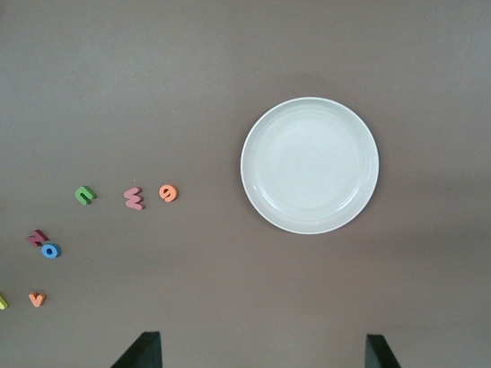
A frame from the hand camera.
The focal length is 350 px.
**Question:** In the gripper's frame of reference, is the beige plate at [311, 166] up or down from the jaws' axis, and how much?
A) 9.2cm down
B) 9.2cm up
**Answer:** B

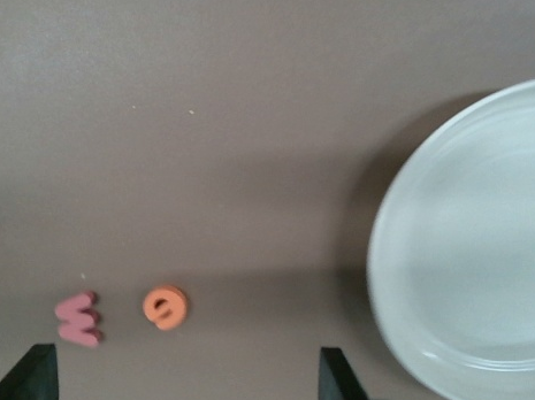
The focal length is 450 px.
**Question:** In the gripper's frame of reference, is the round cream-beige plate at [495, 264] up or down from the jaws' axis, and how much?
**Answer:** 0.6cm up

